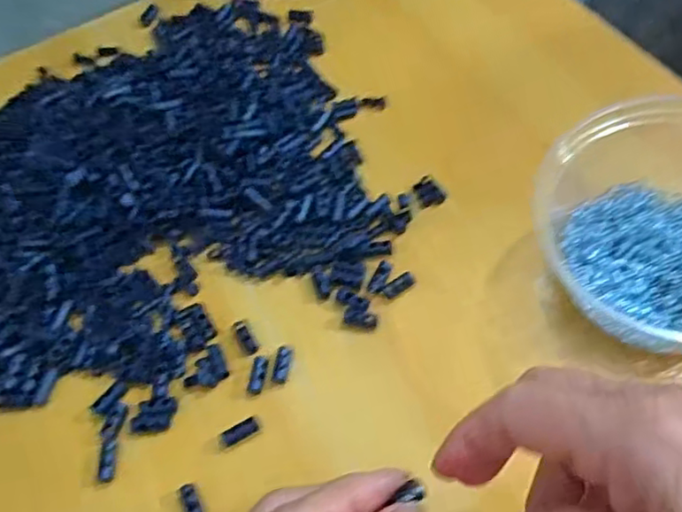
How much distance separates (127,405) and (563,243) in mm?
234

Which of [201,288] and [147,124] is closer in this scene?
[201,288]

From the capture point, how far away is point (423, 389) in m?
0.296

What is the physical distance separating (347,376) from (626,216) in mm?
168

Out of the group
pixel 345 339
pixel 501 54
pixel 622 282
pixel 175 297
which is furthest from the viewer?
pixel 501 54

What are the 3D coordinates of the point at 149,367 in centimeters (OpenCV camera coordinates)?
(-9.5, 5.8, 33.2)

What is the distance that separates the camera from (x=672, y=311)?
26.9cm

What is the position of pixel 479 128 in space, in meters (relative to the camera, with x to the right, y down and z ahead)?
(0.089, -0.080, 0.385)

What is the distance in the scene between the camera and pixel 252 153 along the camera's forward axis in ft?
1.283

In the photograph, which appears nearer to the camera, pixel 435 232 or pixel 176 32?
pixel 435 232

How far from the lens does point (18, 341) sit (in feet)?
1.147

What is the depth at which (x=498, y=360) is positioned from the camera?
294 millimetres

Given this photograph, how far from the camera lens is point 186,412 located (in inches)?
12.50

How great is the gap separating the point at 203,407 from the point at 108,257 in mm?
109

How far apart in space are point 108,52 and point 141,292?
0.701ft

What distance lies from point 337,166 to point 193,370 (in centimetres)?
14.6

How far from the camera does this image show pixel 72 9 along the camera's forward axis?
54.6 centimetres

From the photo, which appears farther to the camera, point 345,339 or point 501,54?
point 501,54

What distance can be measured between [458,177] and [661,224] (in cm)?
12.0

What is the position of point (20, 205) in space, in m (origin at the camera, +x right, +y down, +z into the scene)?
(-0.181, -0.027, 0.396)

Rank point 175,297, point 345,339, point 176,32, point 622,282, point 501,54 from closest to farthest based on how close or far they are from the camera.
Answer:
point 622,282 < point 345,339 < point 175,297 < point 501,54 < point 176,32

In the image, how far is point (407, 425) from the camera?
0.285 metres

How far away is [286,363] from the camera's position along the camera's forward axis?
31.9cm
